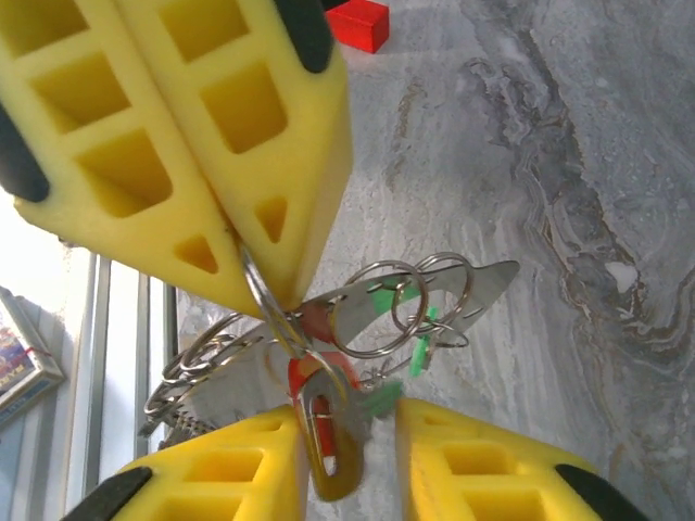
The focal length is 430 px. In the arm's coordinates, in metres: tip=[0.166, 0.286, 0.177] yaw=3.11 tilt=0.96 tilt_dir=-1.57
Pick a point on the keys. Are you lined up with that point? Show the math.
Keys: at (324, 433)
Going straight down, the gripper lands at: (353, 421)
Error right in the picture ~ -0.006 m
Error up in the picture ~ -0.002 m
Picture right, in the arm's axes = (cos(yaw), sin(yaw)) = (cos(3.11), sin(3.11)) = (-1.000, 0.032)
Picture up, in the arm's axes = (-sin(yaw), cos(yaw)) = (-0.032, -1.000)
Move = error right * picture right + error up * picture up = -0.006 * (-1.000, 0.032) + (-0.002) * (-0.032, -1.000) = (0.006, 0.002) m
New position = tip + move = (0.166, 0.286) + (0.006, 0.002) = (0.172, 0.288) m
Distance to move = sqrt(0.006**2 + 0.002**2) = 0.006 m
Lined up (within 0.02 m)? 0.006 < 0.02, so yes
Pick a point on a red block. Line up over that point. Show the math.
Red block: at (358, 22)
Going straight down, the gripper lands at: (353, 421)
Error right in the picture ~ 0.006 m
Error up in the picture ~ 0.349 m
Picture right, in the arm's axes = (cos(yaw), sin(yaw)) = (cos(3.11), sin(3.11)) = (-1.000, 0.032)
Picture up, in the arm's axes = (-sin(yaw), cos(yaw)) = (-0.032, -1.000)
Move = error right * picture right + error up * picture up = 0.006 * (-1.000, 0.032) + 0.349 * (-0.032, -1.000) = (-0.017, -0.349) m
New position = tip + move = (0.166, 0.286) + (-0.017, -0.349) = (0.149, -0.063) m
Distance to move = sqrt((-0.017)**2 + (-0.349)**2) = 0.349 m
Lined up before moving (within 0.02 m)? 0.349 >= 0.02, so no
